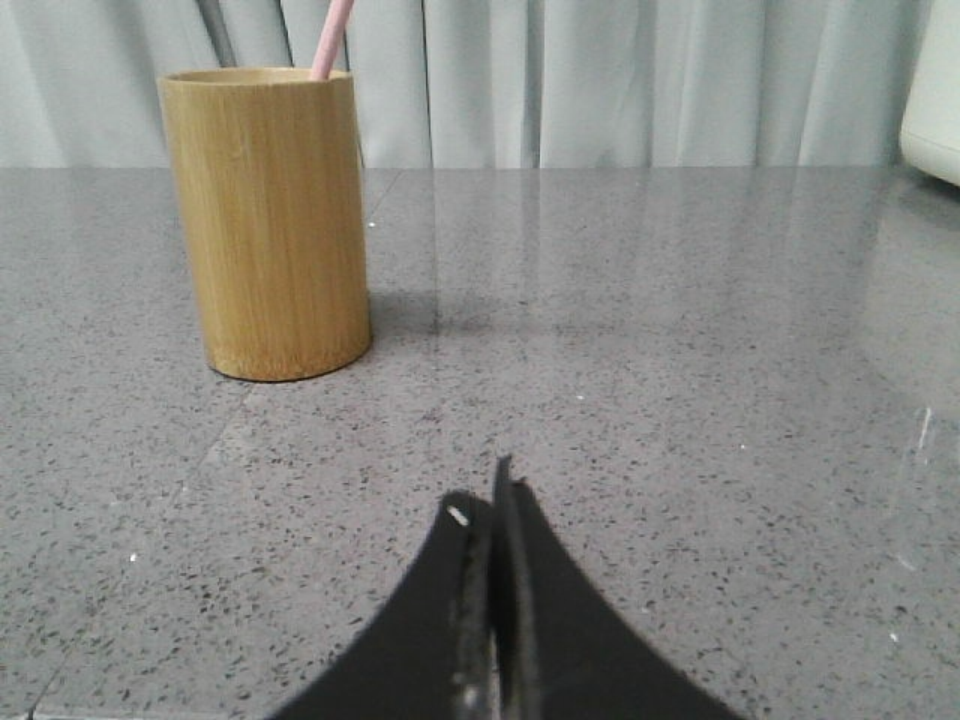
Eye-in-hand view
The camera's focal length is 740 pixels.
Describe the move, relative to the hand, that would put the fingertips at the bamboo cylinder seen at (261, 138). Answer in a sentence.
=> In the tool frame, the bamboo cylinder is offset from the fingertips by 9.0 cm to the left, 4.3 cm up and 20.7 cm forward.
